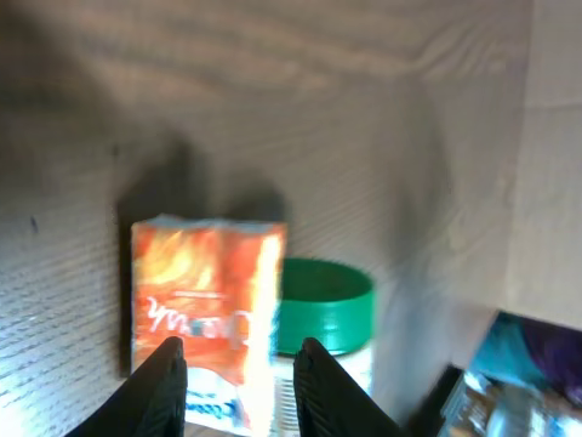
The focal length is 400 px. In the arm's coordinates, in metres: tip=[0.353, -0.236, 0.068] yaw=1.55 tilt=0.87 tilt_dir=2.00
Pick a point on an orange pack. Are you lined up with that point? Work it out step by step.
Orange pack: pixel (207, 261)
Spot straight below the gripper: (88, 292)
Gap right in the picture ≈ 0.023 m
Gap up in the picture ≈ 0.014 m
Picture right, in the arm's axes = (cos(yaw), sin(yaw)) = (cos(1.55), sin(1.55)) = (0.021, 1.000)
Picture up, in the arm's axes = (-sin(yaw), cos(yaw)) = (-1.000, 0.021)
Move = gap right × picture right + gap up × picture up = 0.023 × (0.021, 1.000) + 0.014 × (-1.000, 0.021) = (-0.014, 0.023) m
Goal = tip + move = (0.353, -0.236) + (-0.014, 0.023) = (0.339, -0.213) m
Length of the move = √((-0.014)² + 0.023²) = 0.027 m
Lined up (within 0.02 m)? 0.027 ≥ 0.02, so no
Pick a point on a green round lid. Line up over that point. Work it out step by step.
Green round lid: pixel (326, 305)
Spot straight below the gripper: (88, 292)
Gap right in the picture ≈ 0.066 m
Gap up in the picture ≈ -0.007 m
Picture right, in the arm's axes = (cos(yaw), sin(yaw)) = (cos(1.55), sin(1.55)) = (0.021, 1.000)
Picture up, in the arm's axes = (-sin(yaw), cos(yaw)) = (-1.000, 0.021)
Move = gap right × picture right + gap up × picture up = 0.066 × (0.021, 1.000) + (-0.007) × (-1.000, 0.021) = (0.008, 0.066) m
Goal = tip + move = (0.353, -0.236) + (0.008, 0.066) = (0.361, -0.170) m
Length of the move = √(0.008² + 0.066²) = 0.066 m
Lined up to begin with (within 0.02 m)? 0.066 ≥ 0.02, so no
